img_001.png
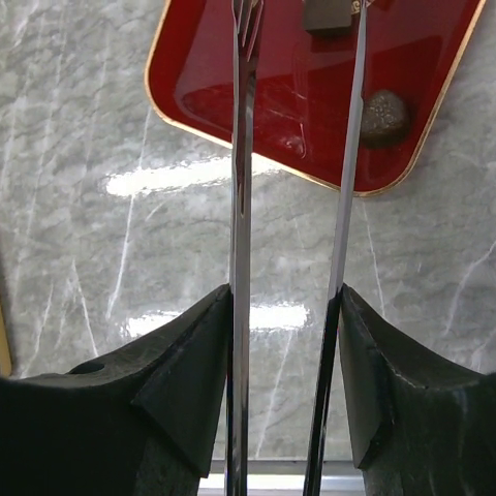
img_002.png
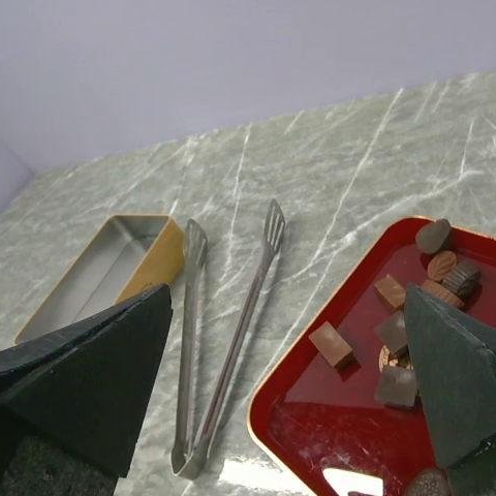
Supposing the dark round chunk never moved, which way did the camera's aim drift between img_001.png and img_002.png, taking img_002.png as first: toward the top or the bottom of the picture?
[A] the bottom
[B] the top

A

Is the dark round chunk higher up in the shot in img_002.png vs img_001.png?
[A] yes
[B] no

B

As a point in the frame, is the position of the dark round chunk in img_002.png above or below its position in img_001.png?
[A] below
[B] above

A

